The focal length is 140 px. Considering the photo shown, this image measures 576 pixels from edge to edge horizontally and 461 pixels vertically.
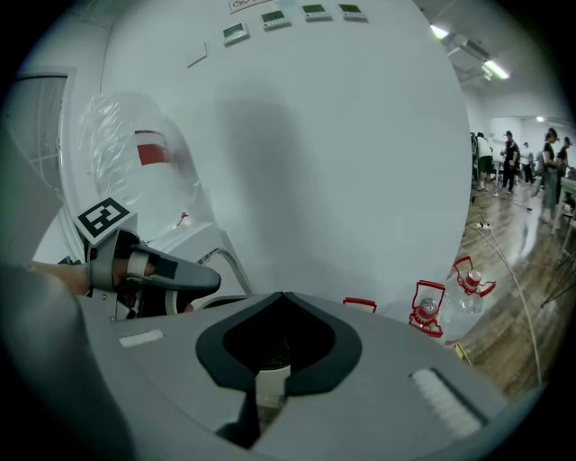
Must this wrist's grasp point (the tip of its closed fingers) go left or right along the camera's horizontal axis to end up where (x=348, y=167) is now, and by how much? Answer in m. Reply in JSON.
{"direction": "right", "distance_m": 0.168}

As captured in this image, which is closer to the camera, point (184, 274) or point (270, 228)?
point (184, 274)

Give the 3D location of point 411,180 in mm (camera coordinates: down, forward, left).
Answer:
(-142, 311, -369)

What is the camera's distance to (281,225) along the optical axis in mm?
425

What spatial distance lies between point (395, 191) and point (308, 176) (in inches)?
10.44

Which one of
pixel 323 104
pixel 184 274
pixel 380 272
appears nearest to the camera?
pixel 184 274

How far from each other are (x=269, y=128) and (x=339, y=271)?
51.9 cm

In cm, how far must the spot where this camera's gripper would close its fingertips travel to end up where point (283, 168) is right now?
32.4

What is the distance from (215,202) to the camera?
0.414m

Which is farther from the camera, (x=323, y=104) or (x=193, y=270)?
(x=323, y=104)

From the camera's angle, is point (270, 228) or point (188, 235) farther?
point (270, 228)

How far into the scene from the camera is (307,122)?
29.2cm

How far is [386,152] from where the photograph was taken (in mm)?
294

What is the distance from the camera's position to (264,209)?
0.407 meters

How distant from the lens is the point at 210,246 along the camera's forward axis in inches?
14.83

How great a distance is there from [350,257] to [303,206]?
9.70 inches

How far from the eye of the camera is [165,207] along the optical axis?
283 millimetres

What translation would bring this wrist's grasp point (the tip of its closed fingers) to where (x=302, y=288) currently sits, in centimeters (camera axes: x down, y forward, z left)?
(20.2, 43.6, -6.9)

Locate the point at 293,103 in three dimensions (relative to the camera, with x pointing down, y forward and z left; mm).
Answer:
(-315, 273, -14)

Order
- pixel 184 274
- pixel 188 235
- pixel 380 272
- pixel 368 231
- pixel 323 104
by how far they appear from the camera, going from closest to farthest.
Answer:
pixel 184 274 < pixel 323 104 < pixel 188 235 < pixel 368 231 < pixel 380 272

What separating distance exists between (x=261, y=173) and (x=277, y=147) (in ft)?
0.274

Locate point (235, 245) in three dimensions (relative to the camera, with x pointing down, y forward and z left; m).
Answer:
(0.064, 0.480, 0.195)

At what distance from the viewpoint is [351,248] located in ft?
1.421

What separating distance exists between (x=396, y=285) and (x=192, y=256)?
77.8 cm

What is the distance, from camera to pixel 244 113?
0.293m

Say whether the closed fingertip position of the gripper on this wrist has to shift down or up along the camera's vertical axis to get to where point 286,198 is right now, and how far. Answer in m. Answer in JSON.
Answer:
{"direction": "up", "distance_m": 0.138}

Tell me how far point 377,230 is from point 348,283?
0.811 feet
